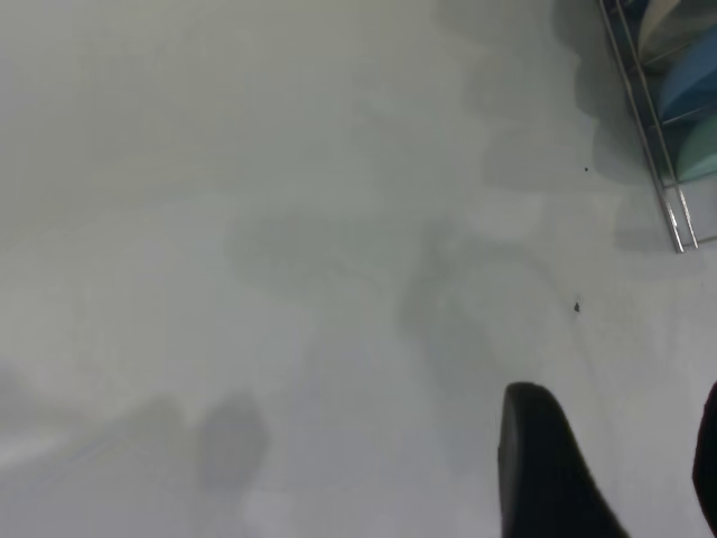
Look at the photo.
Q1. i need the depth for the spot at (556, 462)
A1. The spot at (556, 462) sits 10 cm from the camera.

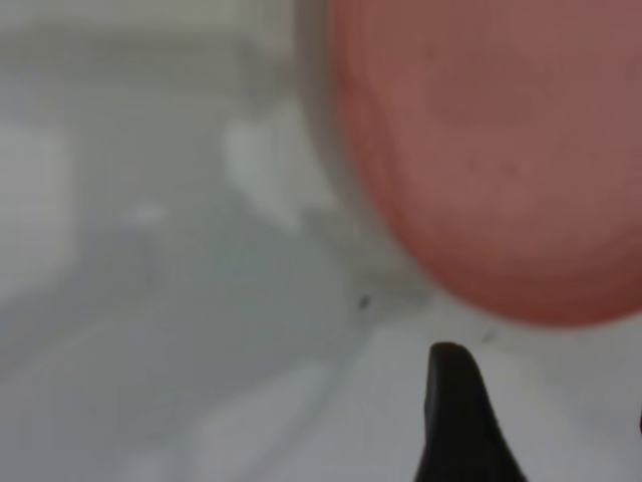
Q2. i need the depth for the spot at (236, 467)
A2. The spot at (236, 467) sits 23 cm from the camera.

